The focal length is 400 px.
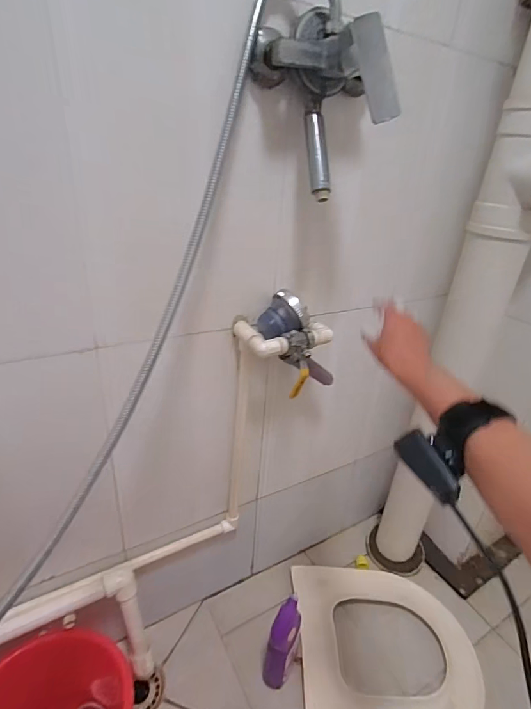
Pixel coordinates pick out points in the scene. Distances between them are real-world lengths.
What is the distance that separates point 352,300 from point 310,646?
746mm

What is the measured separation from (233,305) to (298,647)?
772mm

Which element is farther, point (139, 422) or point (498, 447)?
point (139, 422)

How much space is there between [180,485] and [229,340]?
34.1 centimetres

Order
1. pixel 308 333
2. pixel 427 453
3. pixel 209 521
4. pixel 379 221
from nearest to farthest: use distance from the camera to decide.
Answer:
1. pixel 427 453
2. pixel 308 333
3. pixel 379 221
4. pixel 209 521

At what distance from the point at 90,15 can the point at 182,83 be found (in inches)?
4.95

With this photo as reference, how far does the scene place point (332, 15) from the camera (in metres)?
0.497

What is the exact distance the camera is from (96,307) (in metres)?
0.573

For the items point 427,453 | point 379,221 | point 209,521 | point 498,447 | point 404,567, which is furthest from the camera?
point 404,567

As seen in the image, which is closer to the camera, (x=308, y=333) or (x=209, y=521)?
(x=308, y=333)

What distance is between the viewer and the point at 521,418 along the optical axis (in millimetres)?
1067

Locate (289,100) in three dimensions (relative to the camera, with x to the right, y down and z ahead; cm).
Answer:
(3.4, -35.6, 56.2)

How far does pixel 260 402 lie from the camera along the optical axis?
2.584 feet

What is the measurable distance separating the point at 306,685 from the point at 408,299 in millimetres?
840

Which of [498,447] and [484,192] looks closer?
[498,447]

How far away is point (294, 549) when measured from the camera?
1122 millimetres

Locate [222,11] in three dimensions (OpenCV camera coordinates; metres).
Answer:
(-0.056, -0.450, 0.527)

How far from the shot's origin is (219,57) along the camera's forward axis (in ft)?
1.804

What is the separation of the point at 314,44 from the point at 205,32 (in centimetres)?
15.2

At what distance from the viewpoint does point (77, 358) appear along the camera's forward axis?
584mm

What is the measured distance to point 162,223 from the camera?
23.26 inches

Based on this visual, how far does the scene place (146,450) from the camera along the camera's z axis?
28.80 inches

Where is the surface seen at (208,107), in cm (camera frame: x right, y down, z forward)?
(-8.2, -35.1, 57.1)
